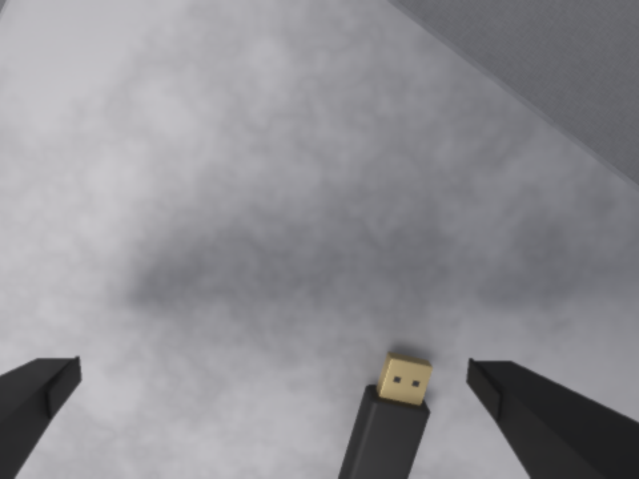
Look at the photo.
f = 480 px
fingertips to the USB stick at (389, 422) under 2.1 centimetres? no
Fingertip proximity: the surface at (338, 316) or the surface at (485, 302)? the surface at (338, 316)
